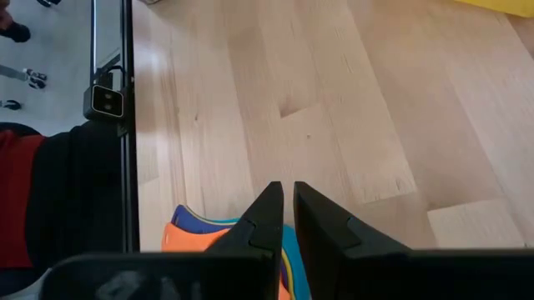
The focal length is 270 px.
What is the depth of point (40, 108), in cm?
256.5
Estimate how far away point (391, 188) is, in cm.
20.8
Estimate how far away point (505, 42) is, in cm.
19.0
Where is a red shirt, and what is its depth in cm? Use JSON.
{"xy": [19, 147], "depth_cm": 56.5}
